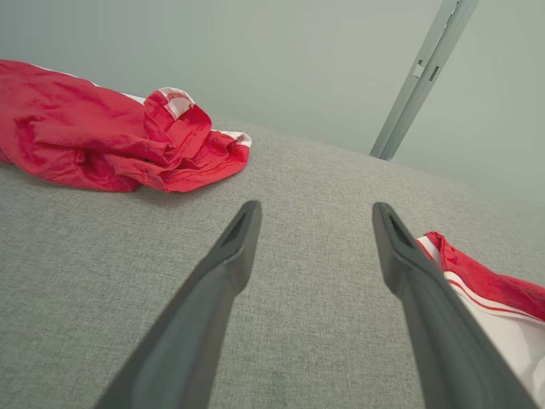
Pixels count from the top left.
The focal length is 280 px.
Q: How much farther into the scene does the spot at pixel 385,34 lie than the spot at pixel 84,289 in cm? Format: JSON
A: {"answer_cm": 38.5}
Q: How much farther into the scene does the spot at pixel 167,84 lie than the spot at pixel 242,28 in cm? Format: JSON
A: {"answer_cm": 9.6}
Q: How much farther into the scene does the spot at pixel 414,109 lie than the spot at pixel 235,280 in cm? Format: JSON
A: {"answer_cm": 58.9}
